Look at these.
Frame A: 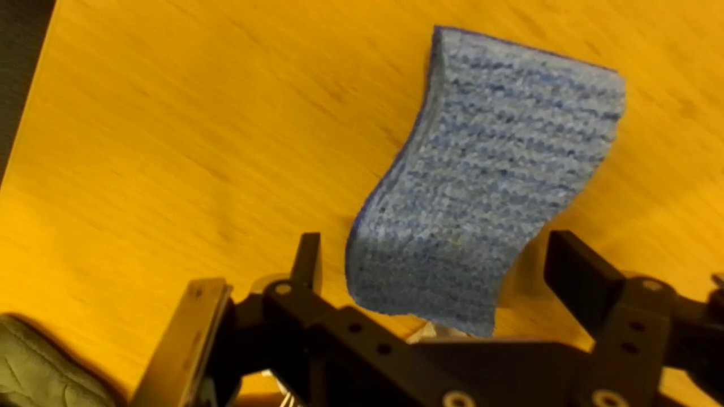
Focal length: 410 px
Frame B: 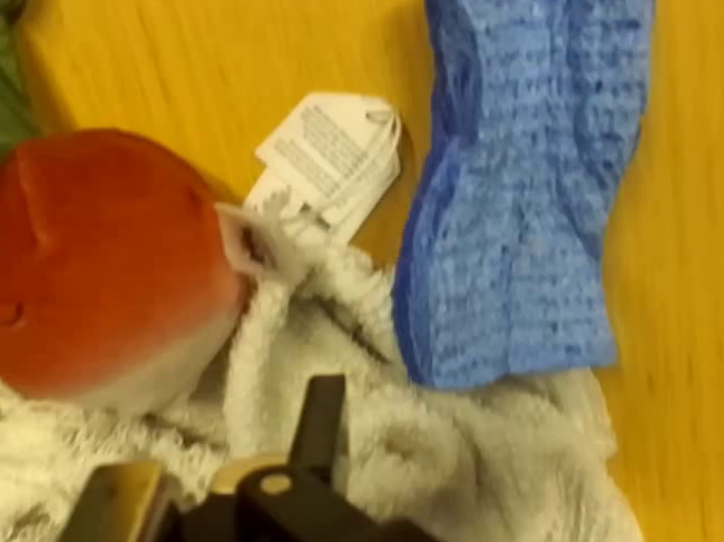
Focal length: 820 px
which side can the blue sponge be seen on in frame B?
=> right
